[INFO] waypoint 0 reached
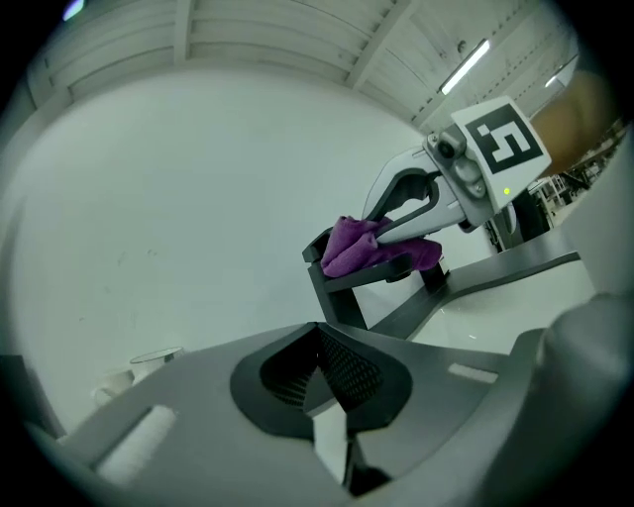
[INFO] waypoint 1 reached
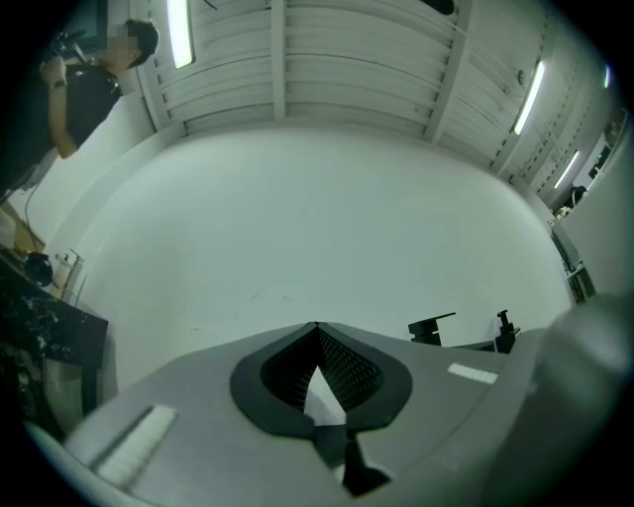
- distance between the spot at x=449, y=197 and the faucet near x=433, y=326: 737 mm
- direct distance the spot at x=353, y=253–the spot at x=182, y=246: 498 mm
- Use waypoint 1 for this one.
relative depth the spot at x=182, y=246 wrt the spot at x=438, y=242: -69 mm
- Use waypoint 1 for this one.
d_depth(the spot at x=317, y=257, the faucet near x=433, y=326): 156 mm
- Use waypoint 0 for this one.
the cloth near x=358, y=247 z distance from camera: 147 mm
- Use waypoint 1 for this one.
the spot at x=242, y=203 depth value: 466 mm
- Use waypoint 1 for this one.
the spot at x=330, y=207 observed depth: 479 mm
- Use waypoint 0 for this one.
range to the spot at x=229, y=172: 278 mm
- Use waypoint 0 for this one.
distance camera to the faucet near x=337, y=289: 174 mm
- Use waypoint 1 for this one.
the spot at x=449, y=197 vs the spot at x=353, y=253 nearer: The spot at x=353, y=253
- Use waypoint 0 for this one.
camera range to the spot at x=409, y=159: 133 mm
